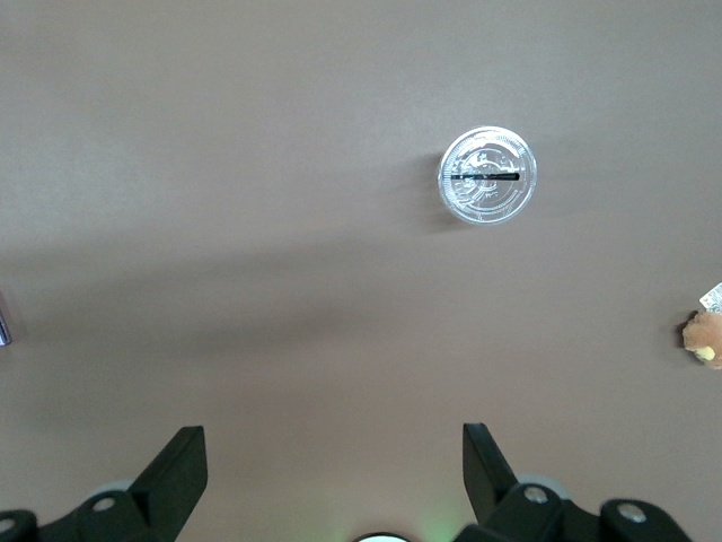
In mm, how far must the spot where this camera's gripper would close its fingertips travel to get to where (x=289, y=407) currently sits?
518

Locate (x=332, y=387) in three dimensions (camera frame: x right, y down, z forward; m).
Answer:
(-0.047, 0.169, 0.642)

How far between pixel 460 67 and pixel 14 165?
611 mm

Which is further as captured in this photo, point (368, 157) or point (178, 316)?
point (178, 316)

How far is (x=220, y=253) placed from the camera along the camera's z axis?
60.6cm

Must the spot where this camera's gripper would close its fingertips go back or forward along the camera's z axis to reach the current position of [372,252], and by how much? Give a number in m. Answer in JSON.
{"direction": "forward", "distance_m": 0.432}

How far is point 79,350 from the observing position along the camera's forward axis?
64.8 centimetres

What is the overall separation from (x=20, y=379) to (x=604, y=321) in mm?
868

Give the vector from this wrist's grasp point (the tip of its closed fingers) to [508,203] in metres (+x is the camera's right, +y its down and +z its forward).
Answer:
(0.158, -0.130, 0.281)

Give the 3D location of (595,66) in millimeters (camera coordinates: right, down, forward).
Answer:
(285, -254, 532)

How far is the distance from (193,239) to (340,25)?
1.112 ft

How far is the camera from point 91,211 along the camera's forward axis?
0.60 m

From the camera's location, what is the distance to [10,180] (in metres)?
0.60

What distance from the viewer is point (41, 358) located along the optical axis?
0.65 metres

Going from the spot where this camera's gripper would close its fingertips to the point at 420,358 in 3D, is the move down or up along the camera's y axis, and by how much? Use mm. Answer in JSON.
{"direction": "down", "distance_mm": 63}

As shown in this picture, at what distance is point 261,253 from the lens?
23.75 inches

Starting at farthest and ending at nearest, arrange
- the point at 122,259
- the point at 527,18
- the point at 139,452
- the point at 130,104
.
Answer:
the point at 139,452 → the point at 122,259 → the point at 130,104 → the point at 527,18

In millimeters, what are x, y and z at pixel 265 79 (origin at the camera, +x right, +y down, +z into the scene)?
(-125, -246, 553)

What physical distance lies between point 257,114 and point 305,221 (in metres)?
0.15

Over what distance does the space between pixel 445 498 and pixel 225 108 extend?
2.136 feet

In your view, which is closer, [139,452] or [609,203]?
[609,203]

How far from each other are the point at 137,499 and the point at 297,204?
499 mm

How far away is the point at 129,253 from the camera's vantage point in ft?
2.01

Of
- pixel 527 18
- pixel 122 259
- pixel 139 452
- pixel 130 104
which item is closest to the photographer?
pixel 527 18

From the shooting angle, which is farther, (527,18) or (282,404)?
(282,404)

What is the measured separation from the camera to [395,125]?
0.56 m

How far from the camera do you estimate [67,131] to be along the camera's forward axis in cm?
57.9
